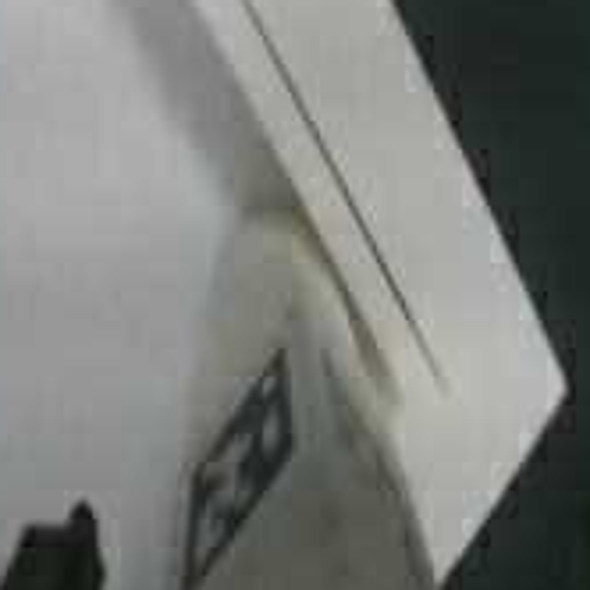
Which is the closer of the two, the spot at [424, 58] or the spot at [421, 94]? The spot at [421, 94]
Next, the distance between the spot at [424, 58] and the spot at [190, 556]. 9 centimetres
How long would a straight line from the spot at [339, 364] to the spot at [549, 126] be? 8 centimetres
